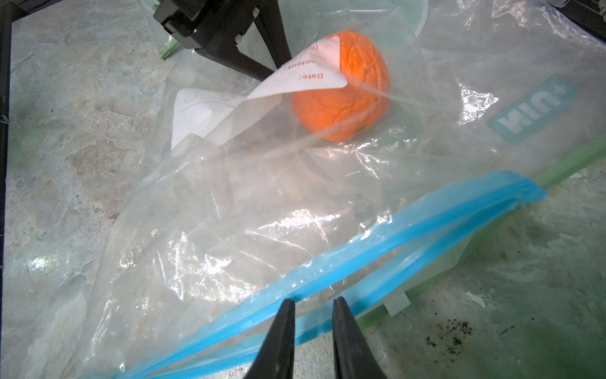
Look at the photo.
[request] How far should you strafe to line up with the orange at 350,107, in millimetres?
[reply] From here, 25 mm right.
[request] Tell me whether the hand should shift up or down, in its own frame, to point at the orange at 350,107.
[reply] Move the gripper up.
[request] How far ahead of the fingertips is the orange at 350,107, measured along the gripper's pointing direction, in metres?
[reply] Approximately 0.080 m.
